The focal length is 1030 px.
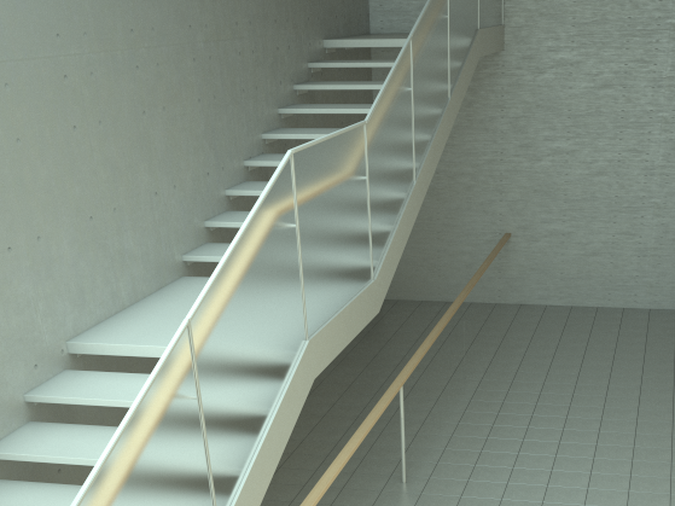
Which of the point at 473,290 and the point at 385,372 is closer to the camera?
the point at 385,372

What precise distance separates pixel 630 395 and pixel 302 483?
3.64 meters

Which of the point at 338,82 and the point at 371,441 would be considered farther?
the point at 338,82

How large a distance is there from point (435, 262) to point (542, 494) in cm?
623

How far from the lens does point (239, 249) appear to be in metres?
5.35

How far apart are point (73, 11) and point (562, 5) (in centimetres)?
716

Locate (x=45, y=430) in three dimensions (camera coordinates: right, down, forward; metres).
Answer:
(-1.68, 0.98, 6.10)

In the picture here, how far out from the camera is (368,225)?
25.0 ft

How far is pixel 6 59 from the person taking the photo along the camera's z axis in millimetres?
6428

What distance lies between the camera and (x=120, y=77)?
765cm

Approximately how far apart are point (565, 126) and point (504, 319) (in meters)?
2.25

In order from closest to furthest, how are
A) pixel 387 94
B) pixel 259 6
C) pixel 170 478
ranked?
pixel 170 478, pixel 387 94, pixel 259 6

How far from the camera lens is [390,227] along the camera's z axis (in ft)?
27.0

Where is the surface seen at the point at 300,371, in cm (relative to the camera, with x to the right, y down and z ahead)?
(-22, 64, 612)

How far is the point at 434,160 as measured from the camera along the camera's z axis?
9599 millimetres

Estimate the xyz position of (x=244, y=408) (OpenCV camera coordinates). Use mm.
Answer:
(-480, 747, 5333)

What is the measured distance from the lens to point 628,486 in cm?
795

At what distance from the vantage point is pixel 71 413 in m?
6.72

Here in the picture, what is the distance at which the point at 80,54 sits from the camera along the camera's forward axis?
7.18 metres

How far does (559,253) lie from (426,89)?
4.66m

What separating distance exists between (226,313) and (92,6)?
291 centimetres

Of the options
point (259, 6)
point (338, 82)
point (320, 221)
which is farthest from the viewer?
point (338, 82)

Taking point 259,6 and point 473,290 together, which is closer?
point 259,6
